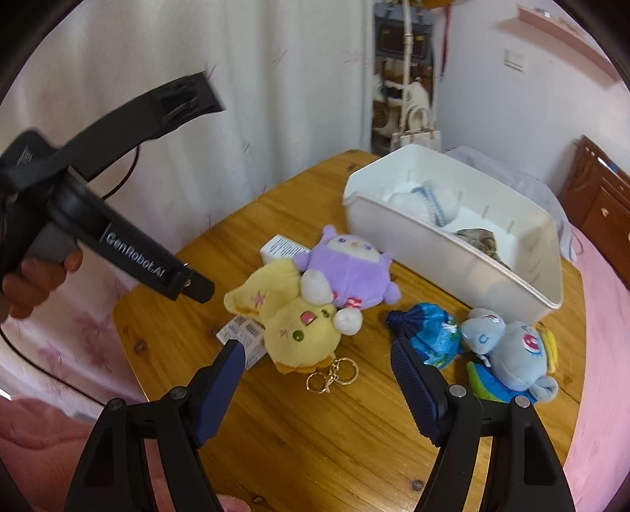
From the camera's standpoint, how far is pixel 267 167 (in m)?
0.48

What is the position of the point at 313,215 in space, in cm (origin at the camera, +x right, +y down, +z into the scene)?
(-1.0, -9.4, 38.7)

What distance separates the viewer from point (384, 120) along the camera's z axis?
2.016 ft

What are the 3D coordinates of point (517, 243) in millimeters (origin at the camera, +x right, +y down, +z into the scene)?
(357, -54, 326)

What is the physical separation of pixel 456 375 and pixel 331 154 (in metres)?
0.54

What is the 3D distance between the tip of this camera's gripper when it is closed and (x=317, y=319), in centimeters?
8.0

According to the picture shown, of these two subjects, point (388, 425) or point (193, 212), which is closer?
point (388, 425)

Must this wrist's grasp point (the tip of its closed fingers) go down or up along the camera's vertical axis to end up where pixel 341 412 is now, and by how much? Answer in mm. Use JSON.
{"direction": "down", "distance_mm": 96}

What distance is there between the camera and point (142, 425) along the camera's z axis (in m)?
0.05

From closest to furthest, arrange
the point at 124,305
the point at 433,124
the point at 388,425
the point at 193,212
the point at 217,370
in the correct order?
the point at 217,370, the point at 388,425, the point at 124,305, the point at 193,212, the point at 433,124

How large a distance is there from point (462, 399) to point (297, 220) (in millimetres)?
352

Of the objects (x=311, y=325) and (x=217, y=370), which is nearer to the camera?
(x=217, y=370)

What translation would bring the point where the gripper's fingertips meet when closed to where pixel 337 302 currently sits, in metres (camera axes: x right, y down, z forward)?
(0.016, -0.010, 0.095)

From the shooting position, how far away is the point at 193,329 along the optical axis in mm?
266

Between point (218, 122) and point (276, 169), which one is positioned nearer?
point (218, 122)

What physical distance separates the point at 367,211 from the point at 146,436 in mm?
284

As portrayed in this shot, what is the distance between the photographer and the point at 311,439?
0.19 m

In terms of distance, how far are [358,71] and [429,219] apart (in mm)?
419

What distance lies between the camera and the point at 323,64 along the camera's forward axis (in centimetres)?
37.0

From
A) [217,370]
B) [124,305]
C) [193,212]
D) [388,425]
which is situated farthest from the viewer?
[193,212]

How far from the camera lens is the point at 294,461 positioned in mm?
173

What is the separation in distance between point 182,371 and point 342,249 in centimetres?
22.8

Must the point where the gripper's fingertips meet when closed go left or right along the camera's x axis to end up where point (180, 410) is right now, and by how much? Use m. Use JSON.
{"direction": "left", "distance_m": 0.046}

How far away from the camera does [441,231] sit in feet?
0.74

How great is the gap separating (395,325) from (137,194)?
1.474 feet

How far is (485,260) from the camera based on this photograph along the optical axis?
0.671ft

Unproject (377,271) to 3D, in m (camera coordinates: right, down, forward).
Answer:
(0.057, -0.002, 0.235)
